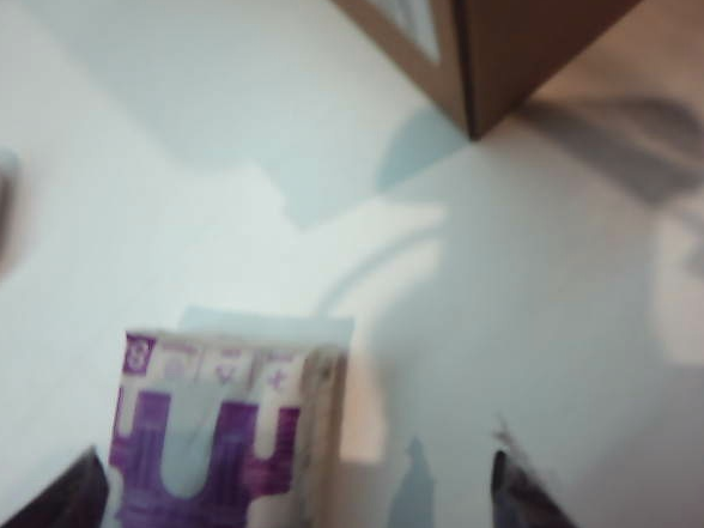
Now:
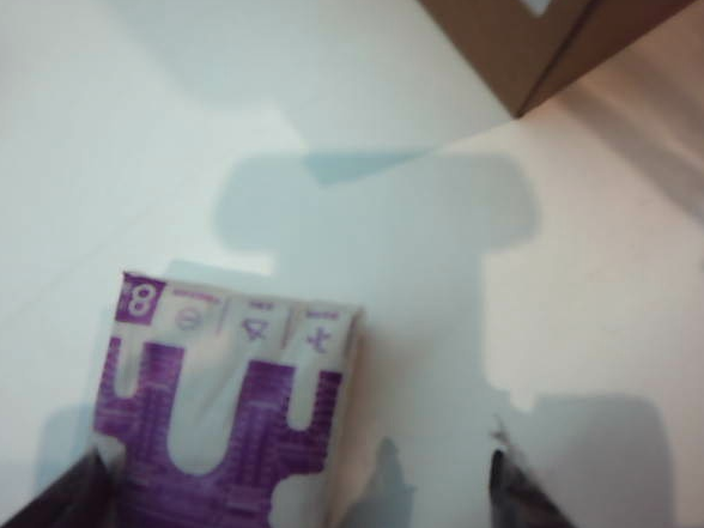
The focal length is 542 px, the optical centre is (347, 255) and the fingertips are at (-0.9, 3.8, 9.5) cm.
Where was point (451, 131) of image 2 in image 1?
[415, 161]
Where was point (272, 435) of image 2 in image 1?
[243, 463]
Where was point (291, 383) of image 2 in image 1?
[256, 419]
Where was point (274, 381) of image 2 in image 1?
[242, 418]
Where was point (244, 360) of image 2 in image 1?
[218, 402]
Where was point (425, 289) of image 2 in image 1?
[402, 312]
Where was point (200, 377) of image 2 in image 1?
[184, 417]
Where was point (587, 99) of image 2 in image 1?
[549, 109]
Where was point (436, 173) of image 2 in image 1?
[402, 203]
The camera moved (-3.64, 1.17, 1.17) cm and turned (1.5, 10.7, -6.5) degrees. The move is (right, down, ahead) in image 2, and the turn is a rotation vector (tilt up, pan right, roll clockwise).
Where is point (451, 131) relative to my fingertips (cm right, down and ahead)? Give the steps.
In image 1: (415, 161)
Lens distortion: small
Corrected for the turn = (415, 161) rotated by (-1.5, -10.7, 6.5) degrees = (323, 179)
Parallax in x = 323 - 451 = -128 px
Pixels from centre = 323 - 347 = -24 px
Depth = (focal length · move right - pixels from centre · move ahead) / parallax = (542 · (-3.64) - (-24) · 1.17) / (-128) = (-1972.88 - (-28.08)) / (-128) = -1944.8 / (-128) = 15.2 cm
Right of the camera = (x - centre x) · depth / focal length = (451 - 347) · 15.2 / 542 = 2.9 cm
Down from the camera = (y - centre y) · depth / focal length = (131 - 255) · 15.2 / 542 = -3.5 cm
From the fingertips = (right, down, depth) - fingertips = (2.9, -3.5, 15.2) - (-0.9, 3.8, 9.5) = (3.8, -7.3, 5.7) cm
Would the fingertips close on that exact spot? no
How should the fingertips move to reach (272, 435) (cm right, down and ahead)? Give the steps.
In image 1: (243, 463)
Lens distortion: small
Corrected for the turn = (243, 463) rotated by (-1.5, -10.7, 6.5) degrees = (105, 473)
Parallax in x = 105 - 272 = -167 px
Pixels from centre = 105 - 347 = -242 px
Depth = (focal length · move right - pixels from centre · move ahead) / parallax = (542 · (-3.64) - (-242) · 1.17) / (-167) = (-1972.88 - (-283.14)) / (-167) = -1689.74 / (-167) = 10.1 cm
Right of the camera = (x - centre x) · depth / focal length = (272 - 347) · 10.1 / 542 = -1.4 cm
Down from the camera = (y - centre y) · depth / focal length = (435 - 255) · 10.1 / 542 = 3.4 cm
From the fingertips = (right, down, depth) - fingertips = (-1.4, 3.4, 10.1) - (-0.9, 3.8, 9.5) = (-0.5, -0.4, 0.6) cm
Would the fingertips close on that exact spot? maybe
